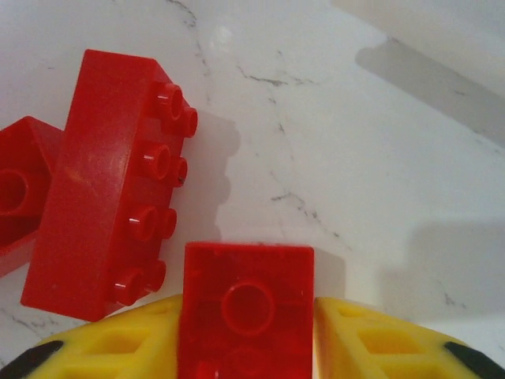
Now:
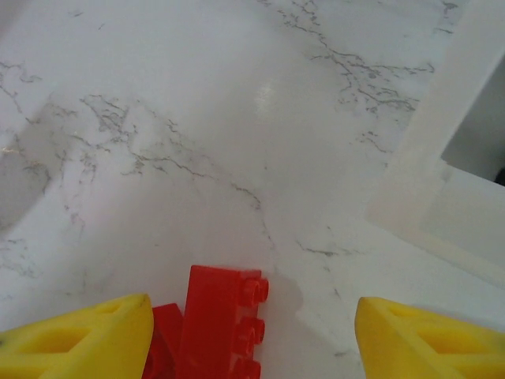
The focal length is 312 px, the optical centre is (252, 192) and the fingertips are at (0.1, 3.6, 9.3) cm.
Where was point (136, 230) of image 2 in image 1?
[20, 48]
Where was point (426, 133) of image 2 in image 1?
out of view
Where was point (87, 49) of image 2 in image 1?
out of view
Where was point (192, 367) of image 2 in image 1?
[73, 179]
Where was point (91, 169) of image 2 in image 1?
out of view
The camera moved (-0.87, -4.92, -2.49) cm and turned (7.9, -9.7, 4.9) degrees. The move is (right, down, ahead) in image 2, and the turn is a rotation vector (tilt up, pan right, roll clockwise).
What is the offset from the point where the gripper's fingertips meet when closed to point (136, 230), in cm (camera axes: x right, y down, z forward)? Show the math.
In image 1: (20, 48)
Lens distortion: small
Without the rotation = (20, 48) rotated by (-7.9, 9.7, -4.9) degrees = (94, 124)
Disparity in y = 124 − 230 = -106 px
Pixels from centre = 124 − 192 = -68 px
Depth = (focal length × move down − pixels from centre × move ahead) / disparity = (312 × (-4.92) − (-68) × (-2.49)) / (-106) = (-1535.04 − 169.32) / (-106) = -1704.36 / (-106) = 16.1 cm
Right of the camera = (x − centre x) × depth / focal length = (136 − 252) × 16.1 / 312 = -6.0 cm
Down from the camera = (y − centre y) × depth / focal length = (230 − 192) × 16.1 / 312 = 2.0 cm
Offset = (right, down, depth) − fingertips = (-6.0, 2.0, 16.1) − (0.1, 3.6, 9.3) = (-6.1, -1.6, 6.8) cm
Would the fingertips close on that exact spot? no
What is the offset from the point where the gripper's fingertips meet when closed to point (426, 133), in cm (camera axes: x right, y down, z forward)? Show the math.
In image 1: out of view, so can't triangulate
Depth ≈ 7.8 cm
Right of the camera = (x − centre x) × depth / focal length = (426 − 252) × 7.8 / 312 = 4.4 cm
Down from the camera = (y − centre y) × depth / focal length = (133 − 192) × 7.8 / 312 = -1.5 cm
Offset = (right, down, depth) − fingertips = (4.4, -1.5, 7.8) − (0.1, 3.6, 9.3) = (4.3, -5.1, -1.5) cm
Would the fingertips close on that exact spot? no
